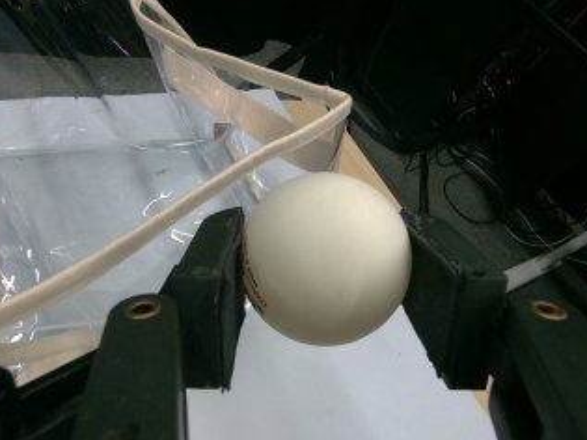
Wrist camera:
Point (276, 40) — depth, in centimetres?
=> 162 cm
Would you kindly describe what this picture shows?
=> A dark two-fingered gripper holds a round, off-white ball above a white surface, with a clear plastic item with cream-coloured edging beside it and cables on the floor in the background.
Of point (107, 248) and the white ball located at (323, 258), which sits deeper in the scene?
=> point (107, 248)
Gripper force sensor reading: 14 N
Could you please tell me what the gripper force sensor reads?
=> 14 N
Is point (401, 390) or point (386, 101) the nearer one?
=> point (401, 390)
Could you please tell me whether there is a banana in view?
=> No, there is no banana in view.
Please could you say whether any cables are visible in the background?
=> Yes, some cables are visible in the background.
